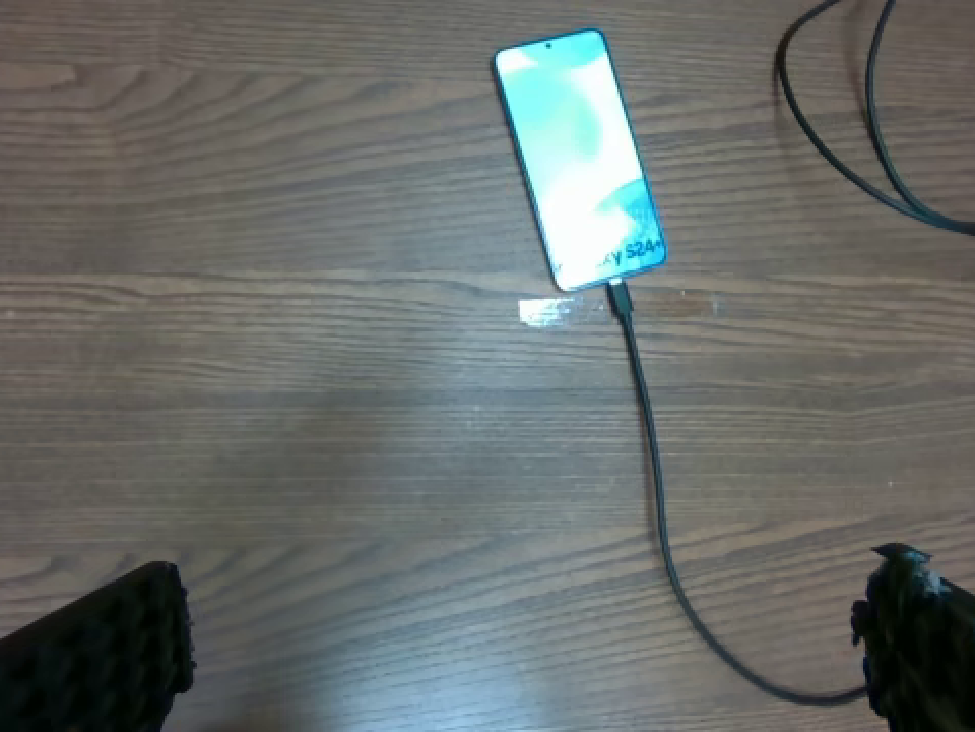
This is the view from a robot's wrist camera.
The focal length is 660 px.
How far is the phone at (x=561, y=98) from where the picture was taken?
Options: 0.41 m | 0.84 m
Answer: 0.41 m
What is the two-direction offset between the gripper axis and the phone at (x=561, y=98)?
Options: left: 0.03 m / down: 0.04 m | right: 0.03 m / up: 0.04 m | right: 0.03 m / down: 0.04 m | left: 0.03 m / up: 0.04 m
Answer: right: 0.03 m / up: 0.04 m
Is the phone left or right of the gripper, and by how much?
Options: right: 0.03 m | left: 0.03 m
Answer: right: 0.03 m
